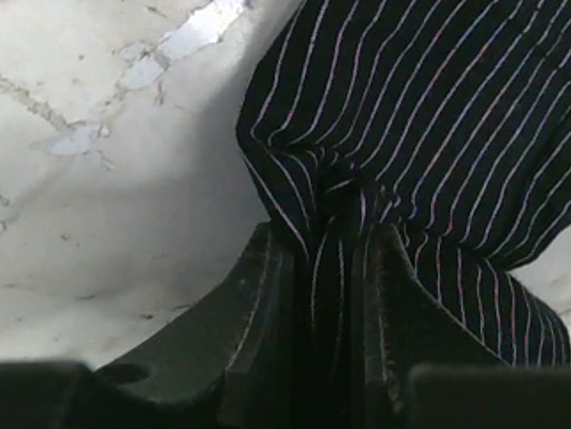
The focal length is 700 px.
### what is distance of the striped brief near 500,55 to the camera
about 0.146 metres

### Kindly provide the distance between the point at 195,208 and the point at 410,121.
about 0.049 metres

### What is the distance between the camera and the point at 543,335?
about 0.168 metres

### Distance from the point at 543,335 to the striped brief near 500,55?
about 0.070 metres

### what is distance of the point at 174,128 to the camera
about 0.138 metres

